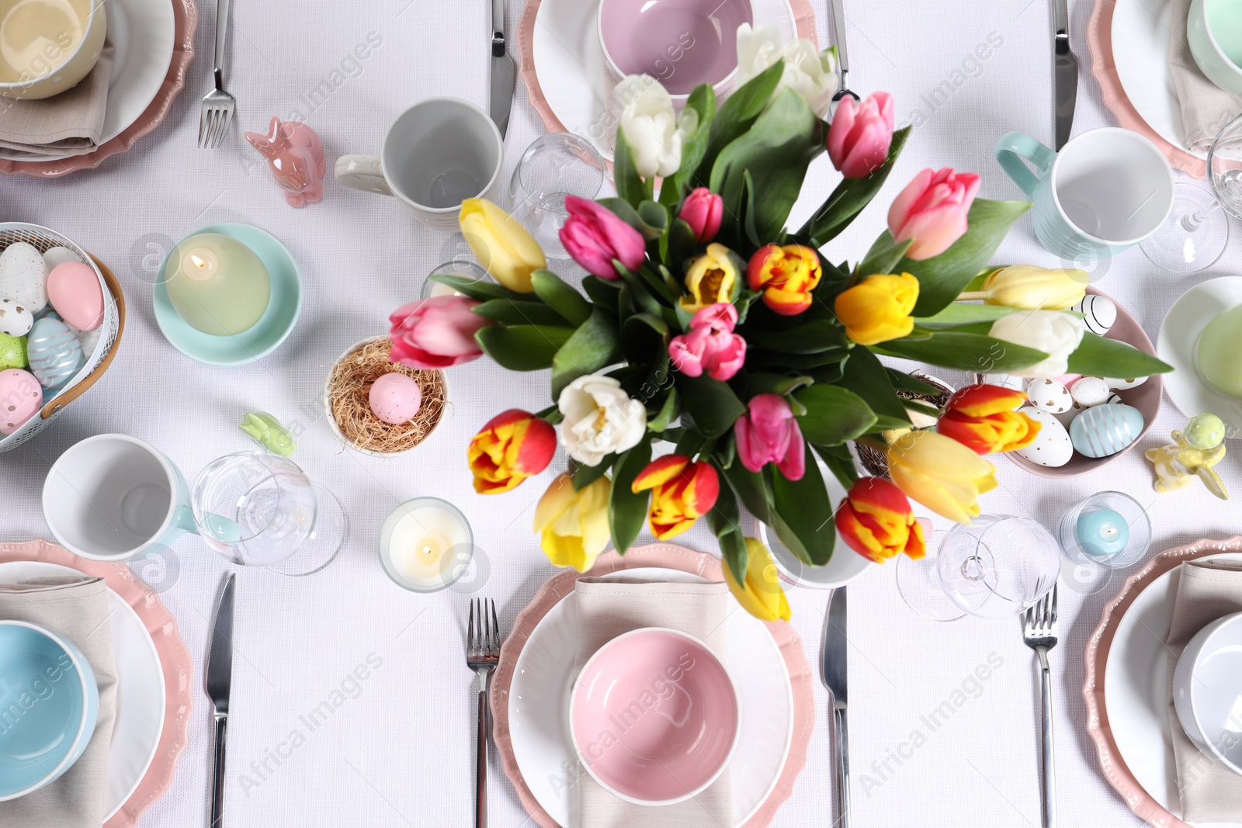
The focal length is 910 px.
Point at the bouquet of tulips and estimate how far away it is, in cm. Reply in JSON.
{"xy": [758, 331], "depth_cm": 47.5}
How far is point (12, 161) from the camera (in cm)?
70.9
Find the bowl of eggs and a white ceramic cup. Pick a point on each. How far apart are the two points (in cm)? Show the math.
Bowl of eggs: pixel (1087, 403), depth: about 68.2 cm
White ceramic cup: pixel (432, 161), depth: about 67.7 cm
Gap in the image plane: about 52.2 cm
Depth gap = 68.2 - 67.7 = 0.5 cm
Distance = sqrt(gap in the image plane^2 + depth gap^2) = sqrt(52.2^2 + 0.5^2) = 52.2 cm
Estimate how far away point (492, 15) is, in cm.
73.6
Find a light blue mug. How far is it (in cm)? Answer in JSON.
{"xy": [1091, 190], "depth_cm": 69.5}
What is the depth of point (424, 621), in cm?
69.9
